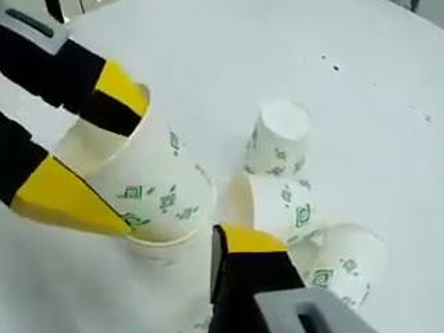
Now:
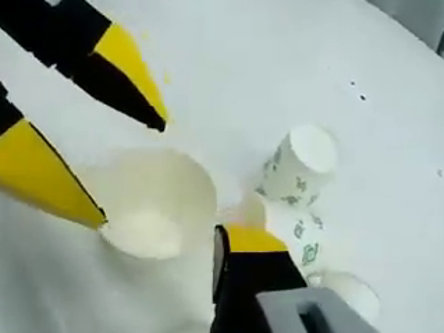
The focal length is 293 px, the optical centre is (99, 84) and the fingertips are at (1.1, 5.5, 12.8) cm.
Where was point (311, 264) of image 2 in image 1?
[305, 224]
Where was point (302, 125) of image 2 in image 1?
[272, 101]
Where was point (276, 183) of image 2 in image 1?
[258, 159]
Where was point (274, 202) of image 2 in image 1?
[260, 176]
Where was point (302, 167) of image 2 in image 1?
[278, 139]
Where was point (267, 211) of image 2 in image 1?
[253, 185]
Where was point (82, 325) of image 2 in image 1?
[101, 316]
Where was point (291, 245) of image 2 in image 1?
[284, 223]
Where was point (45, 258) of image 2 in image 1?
[60, 257]
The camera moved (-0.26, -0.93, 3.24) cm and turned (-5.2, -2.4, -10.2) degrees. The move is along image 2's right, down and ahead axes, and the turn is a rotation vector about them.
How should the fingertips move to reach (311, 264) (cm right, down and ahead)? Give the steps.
Same point in image 1: (305, 224)
Lens distortion: too large to triangulate
Depth by eye ~ 14.0 cm
Right of the camera ~ 15.4 cm
Down from the camera ~ 13.0 cm
From the fingertips = (right, down, depth) - fingertips = (15.4, 13.0, 14.0) - (1.1, 5.5, 12.8) = (14.3, 7.5, 1.2) cm
Between the fingers? no
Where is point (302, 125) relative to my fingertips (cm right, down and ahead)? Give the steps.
Same point in image 1: (272, 101)
Lens distortion: too large to triangulate
Depth by eye ~ 19.5 cm
Right of the camera ~ 16.5 cm
Down from the camera ~ 3.3 cm
From the fingertips = (right, down, depth) - fingertips = (16.5, 3.3, 19.5) - (1.1, 5.5, 12.8) = (15.4, -2.2, 6.7) cm
Between the fingers? no
